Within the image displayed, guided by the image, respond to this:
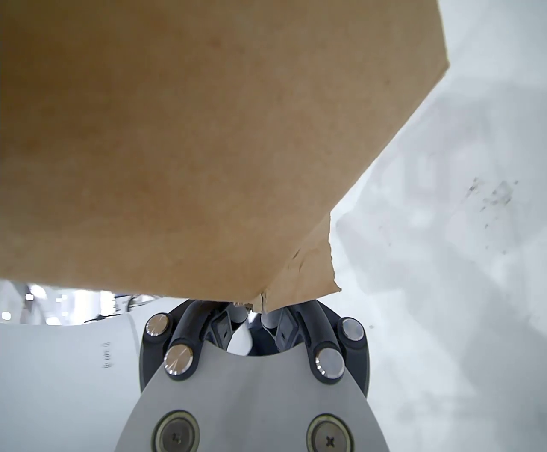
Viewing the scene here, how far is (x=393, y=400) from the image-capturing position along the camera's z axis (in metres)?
0.166

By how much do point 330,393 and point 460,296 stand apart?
5.48 inches

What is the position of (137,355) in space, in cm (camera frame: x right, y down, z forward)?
(-18.3, 20.2, 30.6)

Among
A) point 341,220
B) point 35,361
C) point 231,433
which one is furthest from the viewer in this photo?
point 35,361

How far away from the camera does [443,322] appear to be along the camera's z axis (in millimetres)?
136

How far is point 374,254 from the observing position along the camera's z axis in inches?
7.07

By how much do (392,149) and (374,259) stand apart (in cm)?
9.5

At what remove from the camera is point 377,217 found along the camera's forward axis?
0.175 metres

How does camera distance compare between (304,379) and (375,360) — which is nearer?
(304,379)

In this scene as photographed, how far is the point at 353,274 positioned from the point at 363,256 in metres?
0.022

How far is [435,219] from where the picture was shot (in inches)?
5.46

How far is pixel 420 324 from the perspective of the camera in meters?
0.150

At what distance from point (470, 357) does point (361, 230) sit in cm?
11.6

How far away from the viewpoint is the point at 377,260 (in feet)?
0.582

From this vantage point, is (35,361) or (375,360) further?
(35,361)

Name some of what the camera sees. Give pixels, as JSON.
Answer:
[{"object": "carton", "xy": [192, 136]}]

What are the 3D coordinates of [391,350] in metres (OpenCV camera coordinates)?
(0.115, 0.111, 0.169)

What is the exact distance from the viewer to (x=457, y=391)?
0.418 ft
